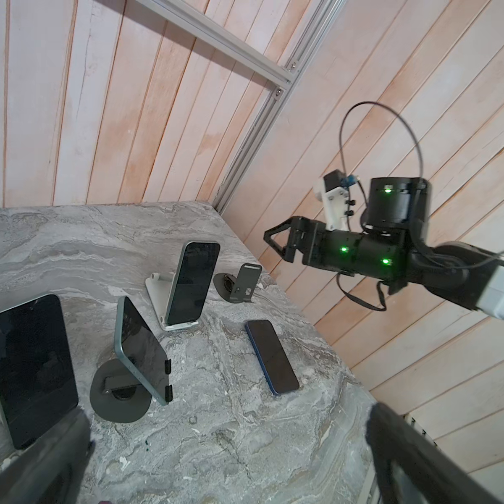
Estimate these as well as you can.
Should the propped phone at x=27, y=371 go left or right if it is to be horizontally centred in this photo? Right
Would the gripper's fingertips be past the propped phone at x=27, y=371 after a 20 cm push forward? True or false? True
